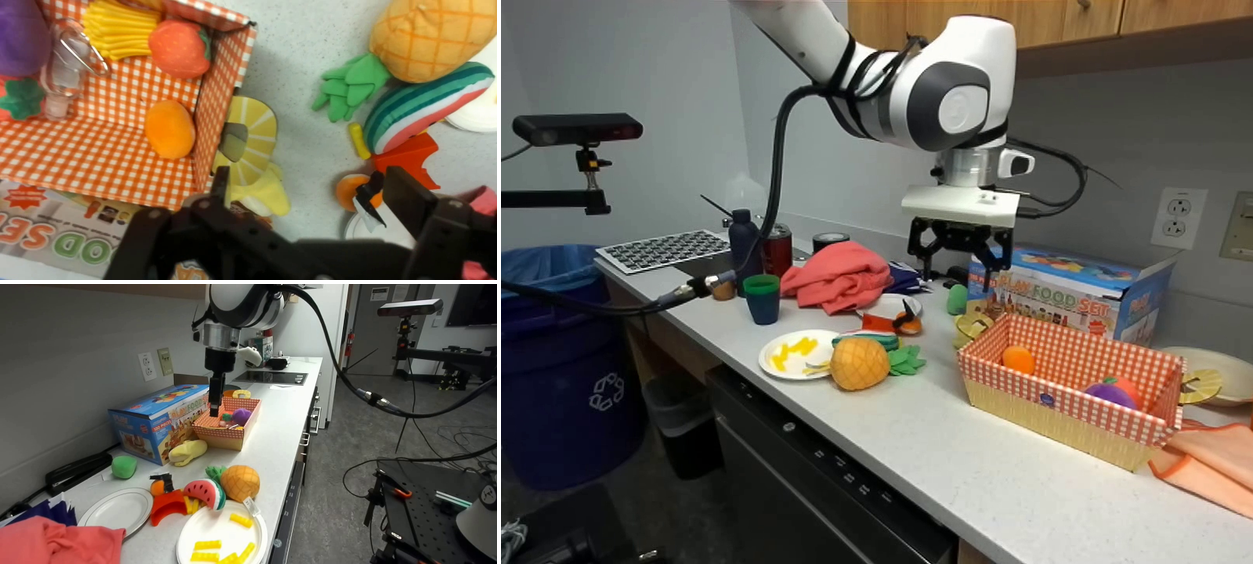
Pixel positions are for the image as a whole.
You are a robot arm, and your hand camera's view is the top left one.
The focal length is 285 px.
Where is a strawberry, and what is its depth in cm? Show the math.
Location: (178, 48)
Edge pixels: (151, 56), (203, 42)
Apparent size = √((203 − 151)² + (56 − 42)²) = 54 px
True size ≈ 4.7 cm
Distance = focal length × true size / apparent size = 285 × 4.7 / 54 = 24.8 cm
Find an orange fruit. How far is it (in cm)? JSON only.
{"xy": [170, 130], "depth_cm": 27.8}
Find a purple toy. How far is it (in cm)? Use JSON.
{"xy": [22, 37], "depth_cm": 22.3}
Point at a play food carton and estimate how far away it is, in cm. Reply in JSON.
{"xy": [66, 229], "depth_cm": 22.7}
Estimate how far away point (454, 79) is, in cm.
26.2
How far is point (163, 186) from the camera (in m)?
0.27
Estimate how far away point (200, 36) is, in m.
0.24
